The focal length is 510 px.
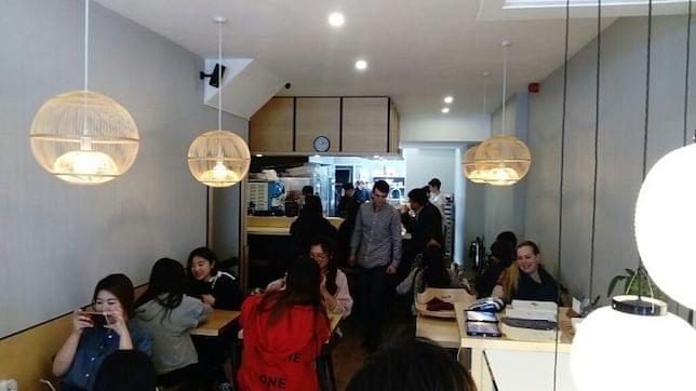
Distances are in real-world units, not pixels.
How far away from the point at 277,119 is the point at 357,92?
970mm

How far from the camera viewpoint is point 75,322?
2309 millimetres

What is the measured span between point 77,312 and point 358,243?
2.65 metres

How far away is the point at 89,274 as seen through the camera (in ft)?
9.12

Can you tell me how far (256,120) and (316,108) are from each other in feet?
2.24

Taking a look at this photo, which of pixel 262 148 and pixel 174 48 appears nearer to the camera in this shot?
pixel 174 48

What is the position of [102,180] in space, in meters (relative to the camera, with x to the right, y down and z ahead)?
(-0.94, -0.06, 1.96)

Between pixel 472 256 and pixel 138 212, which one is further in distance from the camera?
pixel 472 256

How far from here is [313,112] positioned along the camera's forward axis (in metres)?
5.63

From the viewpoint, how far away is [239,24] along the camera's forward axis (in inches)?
123

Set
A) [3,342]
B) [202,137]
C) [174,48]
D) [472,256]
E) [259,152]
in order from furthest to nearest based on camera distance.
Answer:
[472,256], [259,152], [174,48], [202,137], [3,342]

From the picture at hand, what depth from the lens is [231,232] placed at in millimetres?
5047

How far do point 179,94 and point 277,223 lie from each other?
2.54m

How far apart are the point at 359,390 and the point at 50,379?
2310mm

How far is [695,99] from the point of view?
6.79 ft

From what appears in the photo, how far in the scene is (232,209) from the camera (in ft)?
16.6

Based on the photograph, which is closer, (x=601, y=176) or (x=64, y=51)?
(x=64, y=51)

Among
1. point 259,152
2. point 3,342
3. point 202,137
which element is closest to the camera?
point 3,342

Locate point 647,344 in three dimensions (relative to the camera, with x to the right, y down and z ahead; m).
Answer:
(0.51, 0.25, 0.87)

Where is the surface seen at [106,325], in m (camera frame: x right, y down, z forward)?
(-1.11, 0.60, 2.37)

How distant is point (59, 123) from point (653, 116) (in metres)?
2.59

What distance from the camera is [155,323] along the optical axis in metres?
2.64

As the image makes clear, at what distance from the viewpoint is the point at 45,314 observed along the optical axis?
2.48 meters
